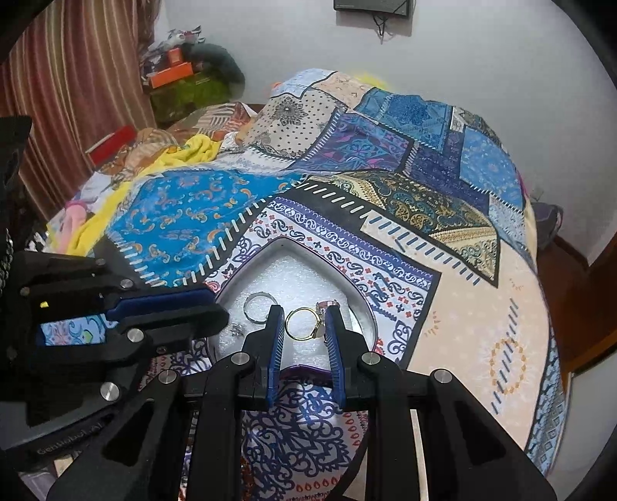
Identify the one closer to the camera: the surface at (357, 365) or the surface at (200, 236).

surface at (357, 365)

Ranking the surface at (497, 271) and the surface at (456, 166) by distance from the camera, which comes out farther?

surface at (456, 166)

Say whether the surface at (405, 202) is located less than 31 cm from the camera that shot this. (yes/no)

yes

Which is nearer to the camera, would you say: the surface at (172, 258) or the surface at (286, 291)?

surface at (286, 291)

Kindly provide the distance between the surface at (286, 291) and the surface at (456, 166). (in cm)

53.2

